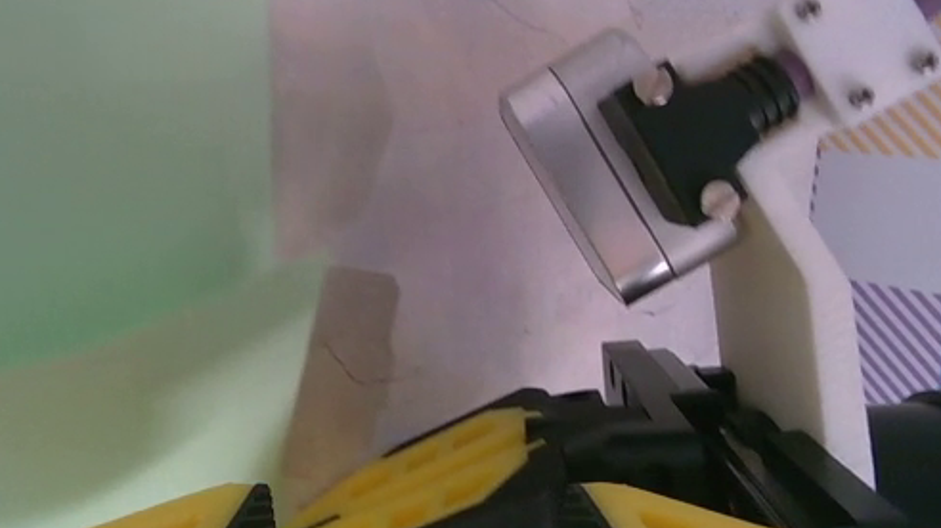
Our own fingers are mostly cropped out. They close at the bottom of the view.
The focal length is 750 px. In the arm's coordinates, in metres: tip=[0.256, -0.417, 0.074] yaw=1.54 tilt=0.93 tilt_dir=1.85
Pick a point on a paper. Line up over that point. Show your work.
Paper: pixel (21, 64)
Spot straight below the gripper: (161, 408)
Gap right in the picture ≈ -0.018 m
Gap up in the picture ≈ 0.056 m
Picture right, in the arm's axes = (cos(yaw), sin(yaw)) = (cos(1.54), sin(1.54)) = (0.031, 1.000)
Picture up, in the arm's axes = (-sin(yaw), cos(yaw)) = (-1.000, 0.031)
Move = gap right × picture right + gap up × picture up = -0.018 × (0.031, 1.000) + 0.056 × (-1.000, 0.031) = (-0.057, -0.016) m
New position = tip + move = (0.256, -0.417) + (-0.057, -0.016) = (0.199, -0.433) m
Distance to move = √((-0.057)² + (-0.016)²) = 0.059 m
Lined up before moving (within 0.02 m)? 0.059 ≥ 0.02, so no
